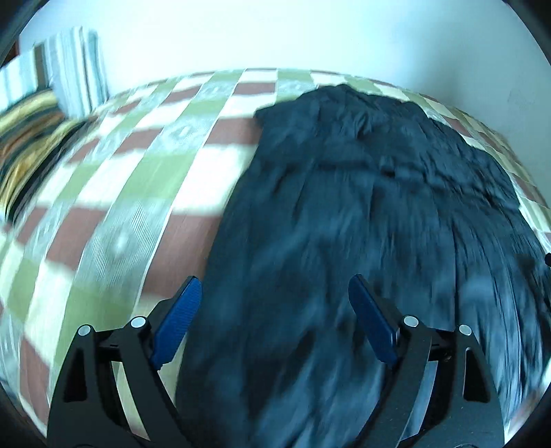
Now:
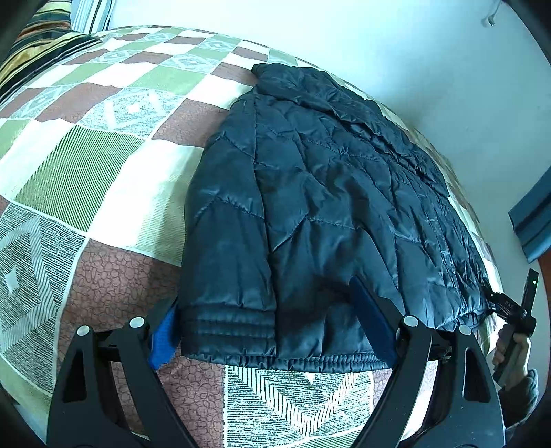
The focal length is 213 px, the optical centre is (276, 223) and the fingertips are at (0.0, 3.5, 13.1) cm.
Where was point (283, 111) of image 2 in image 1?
[291, 202]
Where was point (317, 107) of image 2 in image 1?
[344, 163]
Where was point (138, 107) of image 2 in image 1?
[123, 243]
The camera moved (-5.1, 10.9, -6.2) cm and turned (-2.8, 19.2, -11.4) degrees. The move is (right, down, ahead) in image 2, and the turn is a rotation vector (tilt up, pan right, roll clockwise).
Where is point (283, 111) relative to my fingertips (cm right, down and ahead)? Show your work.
Match in image 1: (291, 202)
Lens distortion: too large to triangulate
Depth by eye ~ 23.1 cm
Right of the camera ~ 0.8 cm
Down from the camera ~ -13.4 cm
Offset = (right, down, depth) - fingertips = (0.8, -13.4, 23.1) - (0.0, 3.5, 13.1) = (0.8, -16.9, 10.0) cm
If I closed now, would that point be between the fingertips? no
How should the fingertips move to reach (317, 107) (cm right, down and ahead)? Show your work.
Match in image 1: (344, 163)
Lens distortion: too large to triangulate
Depth by eye ~ 27.9 cm
Right of the camera ~ 6.1 cm
Down from the camera ~ -17.1 cm
Offset = (right, down, depth) - fingertips = (6.1, -17.1, 27.9) - (0.0, 3.5, 13.1) = (6.1, -20.6, 14.8) cm
If I closed now, would that point be between the fingertips? no
